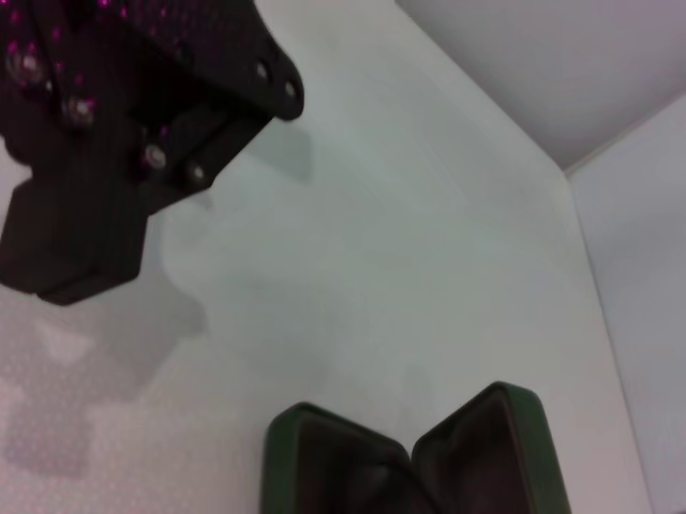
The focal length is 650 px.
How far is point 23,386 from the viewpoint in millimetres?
174

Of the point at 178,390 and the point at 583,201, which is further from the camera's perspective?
the point at 583,201

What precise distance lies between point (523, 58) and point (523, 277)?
264 millimetres

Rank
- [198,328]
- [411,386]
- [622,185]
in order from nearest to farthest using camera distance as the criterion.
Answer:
[198,328] → [411,386] → [622,185]

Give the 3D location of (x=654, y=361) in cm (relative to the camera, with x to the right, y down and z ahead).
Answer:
(22.1, 7.5, 47.6)

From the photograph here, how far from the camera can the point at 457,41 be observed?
60.6cm

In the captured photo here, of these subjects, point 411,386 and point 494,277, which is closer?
point 411,386

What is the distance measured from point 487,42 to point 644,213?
0.689ft

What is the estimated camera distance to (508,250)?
45.6 cm

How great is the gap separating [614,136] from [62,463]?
62.4 centimetres

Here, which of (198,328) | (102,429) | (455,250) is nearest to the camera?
(102,429)

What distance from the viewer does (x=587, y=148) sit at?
0.68 meters

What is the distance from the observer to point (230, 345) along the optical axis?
23.3 cm

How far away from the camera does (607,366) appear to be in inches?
19.26

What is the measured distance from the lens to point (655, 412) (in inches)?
17.86

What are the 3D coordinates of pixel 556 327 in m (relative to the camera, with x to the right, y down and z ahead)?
(0.144, 0.048, 0.453)

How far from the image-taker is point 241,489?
0.21m

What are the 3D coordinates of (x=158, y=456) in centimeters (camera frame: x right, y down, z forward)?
(-5.6, 5.8, 19.2)

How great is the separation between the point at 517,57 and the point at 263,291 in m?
0.46

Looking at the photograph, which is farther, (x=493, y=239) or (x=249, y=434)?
(x=493, y=239)

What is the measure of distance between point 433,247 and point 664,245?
0.25 meters

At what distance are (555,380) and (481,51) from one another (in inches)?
13.32

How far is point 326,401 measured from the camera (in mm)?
253
